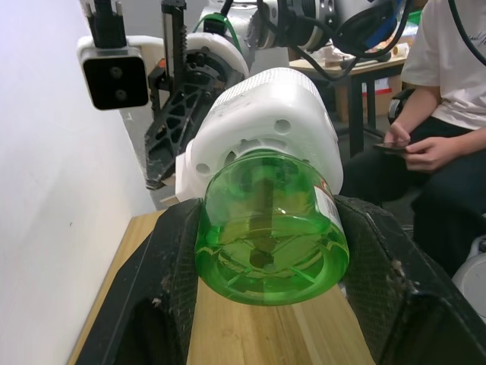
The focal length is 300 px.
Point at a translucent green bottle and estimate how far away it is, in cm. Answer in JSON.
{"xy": [272, 246], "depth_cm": 7.8}
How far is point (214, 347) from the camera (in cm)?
26.8
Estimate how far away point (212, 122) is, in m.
0.103
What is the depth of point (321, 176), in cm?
9.6
